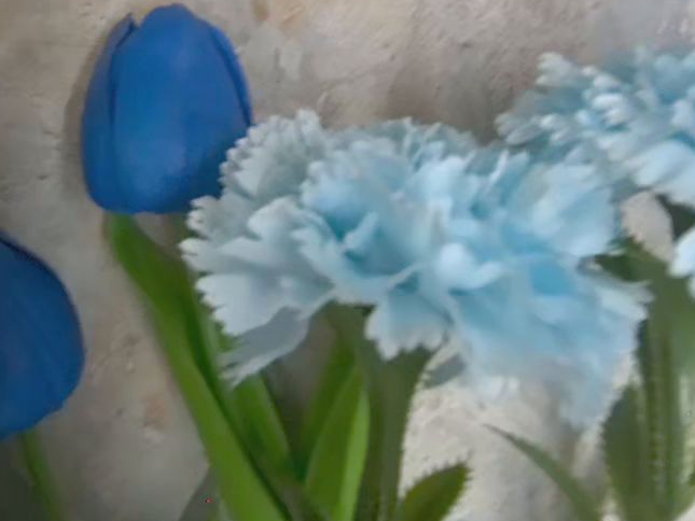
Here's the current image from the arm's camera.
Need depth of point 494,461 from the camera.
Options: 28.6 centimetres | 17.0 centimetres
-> 17.0 centimetres
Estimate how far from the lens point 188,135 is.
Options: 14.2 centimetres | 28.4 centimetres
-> 14.2 centimetres
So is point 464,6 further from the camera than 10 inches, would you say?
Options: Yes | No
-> No
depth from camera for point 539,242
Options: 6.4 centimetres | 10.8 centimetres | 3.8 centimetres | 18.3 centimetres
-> 10.8 centimetres
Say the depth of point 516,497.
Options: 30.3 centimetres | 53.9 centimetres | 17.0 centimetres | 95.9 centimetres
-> 17.0 centimetres
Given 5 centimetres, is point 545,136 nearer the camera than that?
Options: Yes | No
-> No
